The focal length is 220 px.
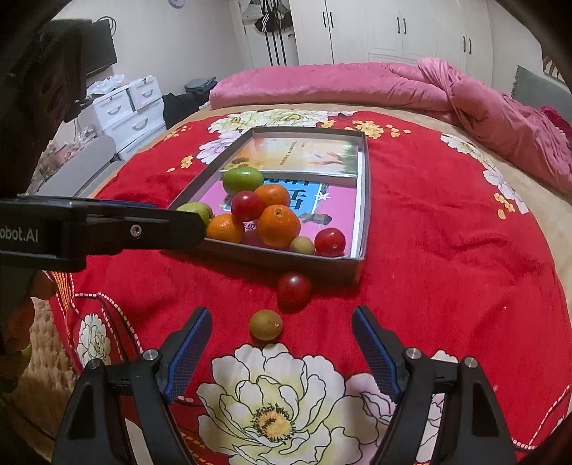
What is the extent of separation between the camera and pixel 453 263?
0.594 feet

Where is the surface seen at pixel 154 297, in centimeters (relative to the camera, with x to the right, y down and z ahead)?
(-13.4, 4.9, 19.8)

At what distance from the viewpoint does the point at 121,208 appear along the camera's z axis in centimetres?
6.6

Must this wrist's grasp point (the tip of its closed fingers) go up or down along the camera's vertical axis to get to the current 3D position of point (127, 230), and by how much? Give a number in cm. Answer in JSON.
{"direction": "up", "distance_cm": 4.4}

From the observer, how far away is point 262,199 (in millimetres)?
221

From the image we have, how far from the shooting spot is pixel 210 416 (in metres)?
0.13

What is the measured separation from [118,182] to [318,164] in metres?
0.45

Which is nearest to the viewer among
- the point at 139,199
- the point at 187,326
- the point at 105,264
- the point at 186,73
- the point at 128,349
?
the point at 187,326

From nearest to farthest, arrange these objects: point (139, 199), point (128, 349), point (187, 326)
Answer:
point (187, 326) → point (128, 349) → point (139, 199)

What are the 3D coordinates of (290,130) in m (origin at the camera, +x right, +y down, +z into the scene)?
(0.014, -0.235, 0.384)

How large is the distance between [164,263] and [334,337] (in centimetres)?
19.4

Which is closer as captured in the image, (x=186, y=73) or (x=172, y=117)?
(x=172, y=117)

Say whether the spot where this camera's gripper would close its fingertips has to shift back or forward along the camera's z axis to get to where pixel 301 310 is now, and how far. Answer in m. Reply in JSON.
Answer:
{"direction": "forward", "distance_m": 0.049}

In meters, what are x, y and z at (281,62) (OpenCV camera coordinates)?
(-0.033, -2.760, 2.357)

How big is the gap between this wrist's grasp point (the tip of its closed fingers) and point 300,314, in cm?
5.1

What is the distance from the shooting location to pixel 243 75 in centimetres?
70.2

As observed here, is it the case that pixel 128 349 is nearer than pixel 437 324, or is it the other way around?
pixel 437 324

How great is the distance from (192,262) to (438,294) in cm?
24.6

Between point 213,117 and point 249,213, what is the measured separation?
55.2 cm

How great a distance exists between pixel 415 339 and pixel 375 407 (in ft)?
0.20

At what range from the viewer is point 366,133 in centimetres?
37.9

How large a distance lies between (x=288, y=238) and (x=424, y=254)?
140 mm

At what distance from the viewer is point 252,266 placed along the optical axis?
209mm

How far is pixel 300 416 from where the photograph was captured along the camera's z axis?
120 mm

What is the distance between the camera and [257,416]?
0.406 feet

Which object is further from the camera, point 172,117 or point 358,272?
point 172,117

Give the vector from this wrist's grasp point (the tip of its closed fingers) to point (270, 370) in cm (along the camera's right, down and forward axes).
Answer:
(-1.1, 5.4, 1.9)
